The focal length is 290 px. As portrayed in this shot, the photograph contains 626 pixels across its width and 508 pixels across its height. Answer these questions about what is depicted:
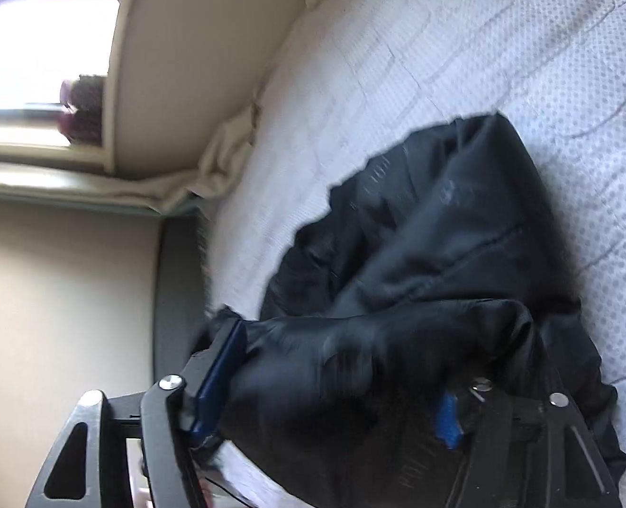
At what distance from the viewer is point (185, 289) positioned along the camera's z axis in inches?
45.51

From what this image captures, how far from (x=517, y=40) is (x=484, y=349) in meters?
0.233

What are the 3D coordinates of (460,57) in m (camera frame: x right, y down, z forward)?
(0.132, -0.179, 0.195)

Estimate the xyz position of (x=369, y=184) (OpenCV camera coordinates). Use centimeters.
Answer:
(5.1, -6.3, 25.8)

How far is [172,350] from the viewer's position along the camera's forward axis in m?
1.018

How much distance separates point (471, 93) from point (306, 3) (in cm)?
59.9

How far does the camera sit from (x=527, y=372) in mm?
86

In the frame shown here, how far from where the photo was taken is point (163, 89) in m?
0.697

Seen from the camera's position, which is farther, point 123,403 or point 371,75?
point 371,75

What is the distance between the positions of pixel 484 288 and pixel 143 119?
101.6cm

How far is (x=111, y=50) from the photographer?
1.635 ft

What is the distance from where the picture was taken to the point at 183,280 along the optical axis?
1.170m

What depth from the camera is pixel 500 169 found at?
121 millimetres

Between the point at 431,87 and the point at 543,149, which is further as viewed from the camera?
the point at 431,87

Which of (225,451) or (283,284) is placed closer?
(283,284)

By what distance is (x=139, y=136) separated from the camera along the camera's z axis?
821 mm

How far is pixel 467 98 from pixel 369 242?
161 mm

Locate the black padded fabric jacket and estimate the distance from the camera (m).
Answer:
(445,231), 0.141 m
